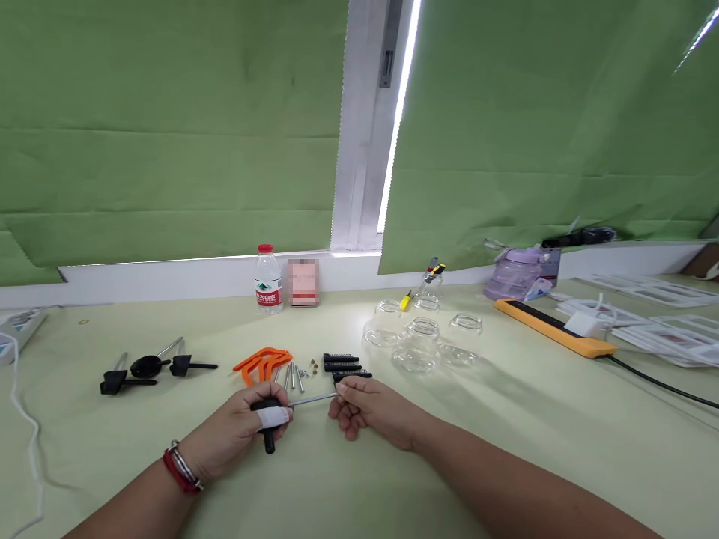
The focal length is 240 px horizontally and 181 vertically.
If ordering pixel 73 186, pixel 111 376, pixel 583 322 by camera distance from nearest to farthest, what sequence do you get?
pixel 111 376 < pixel 73 186 < pixel 583 322

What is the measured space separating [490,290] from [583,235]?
48.4 cm

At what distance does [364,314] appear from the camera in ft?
1.981

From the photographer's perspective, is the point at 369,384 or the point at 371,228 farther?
the point at 371,228

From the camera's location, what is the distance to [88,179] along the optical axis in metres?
0.384

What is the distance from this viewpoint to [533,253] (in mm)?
704

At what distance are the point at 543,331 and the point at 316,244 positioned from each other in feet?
1.897

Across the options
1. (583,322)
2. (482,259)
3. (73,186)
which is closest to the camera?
(73,186)

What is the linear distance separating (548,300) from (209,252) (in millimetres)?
949

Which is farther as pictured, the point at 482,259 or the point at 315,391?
the point at 482,259

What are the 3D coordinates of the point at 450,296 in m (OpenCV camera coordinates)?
(0.258, 0.105, 0.775)

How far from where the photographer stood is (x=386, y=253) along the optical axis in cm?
70.0

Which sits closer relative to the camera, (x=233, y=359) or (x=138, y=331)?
(x=233, y=359)

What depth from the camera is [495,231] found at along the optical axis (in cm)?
81.6

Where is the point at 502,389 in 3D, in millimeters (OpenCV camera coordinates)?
(218, 250, 431)

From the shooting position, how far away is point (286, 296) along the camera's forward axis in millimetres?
597

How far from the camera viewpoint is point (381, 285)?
29.64 inches

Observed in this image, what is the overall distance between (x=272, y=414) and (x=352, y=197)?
633 millimetres

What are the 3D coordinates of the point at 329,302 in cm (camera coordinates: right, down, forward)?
(-8.7, 12.2, 66.8)

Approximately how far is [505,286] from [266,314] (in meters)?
0.663

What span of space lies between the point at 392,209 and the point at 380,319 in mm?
366

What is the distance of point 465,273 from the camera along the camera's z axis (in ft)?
2.872

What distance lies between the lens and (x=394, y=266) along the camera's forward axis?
731 millimetres
